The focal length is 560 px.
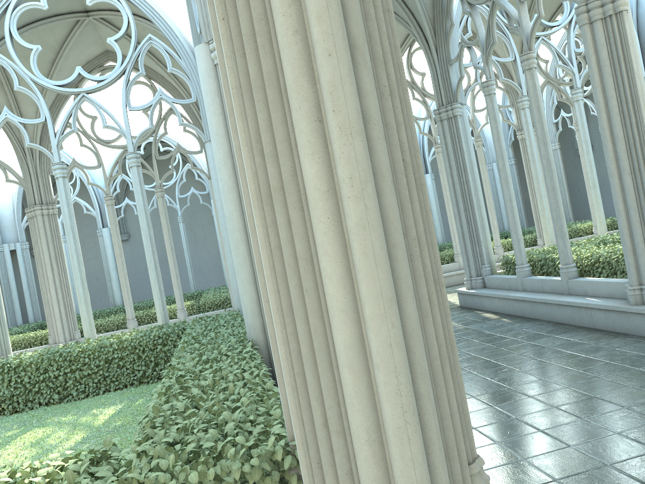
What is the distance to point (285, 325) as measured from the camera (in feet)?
6.93

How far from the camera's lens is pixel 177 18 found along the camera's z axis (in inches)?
443

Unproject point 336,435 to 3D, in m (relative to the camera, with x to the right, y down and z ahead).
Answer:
(0.05, 0.71, 2.04)

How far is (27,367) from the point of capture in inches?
344

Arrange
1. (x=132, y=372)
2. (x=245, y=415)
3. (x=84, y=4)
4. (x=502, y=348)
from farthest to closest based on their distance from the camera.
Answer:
(x=84, y=4)
(x=132, y=372)
(x=502, y=348)
(x=245, y=415)

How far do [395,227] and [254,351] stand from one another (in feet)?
11.6

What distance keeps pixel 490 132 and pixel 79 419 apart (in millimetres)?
22832

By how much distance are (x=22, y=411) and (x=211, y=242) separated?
18781 millimetres

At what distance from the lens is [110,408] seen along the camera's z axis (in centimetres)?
781

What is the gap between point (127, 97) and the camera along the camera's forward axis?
10.2 m

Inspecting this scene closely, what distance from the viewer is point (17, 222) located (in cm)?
2182

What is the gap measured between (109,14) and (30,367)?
755 cm

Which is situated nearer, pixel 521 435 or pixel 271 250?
pixel 271 250

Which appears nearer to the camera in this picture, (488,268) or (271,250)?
(271,250)

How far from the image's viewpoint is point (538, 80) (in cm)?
850

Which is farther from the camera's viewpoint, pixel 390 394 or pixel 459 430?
pixel 459 430

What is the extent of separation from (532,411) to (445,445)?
319 centimetres

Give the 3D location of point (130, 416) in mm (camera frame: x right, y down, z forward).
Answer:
(-2446, 2213, 7099)

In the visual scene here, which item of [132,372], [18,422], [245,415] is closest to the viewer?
[245,415]

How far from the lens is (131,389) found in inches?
348

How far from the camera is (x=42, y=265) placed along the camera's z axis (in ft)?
45.8

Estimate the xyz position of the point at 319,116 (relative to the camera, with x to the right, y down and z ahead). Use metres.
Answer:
(-0.01, -0.44, 1.97)

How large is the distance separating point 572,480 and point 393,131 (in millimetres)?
2734
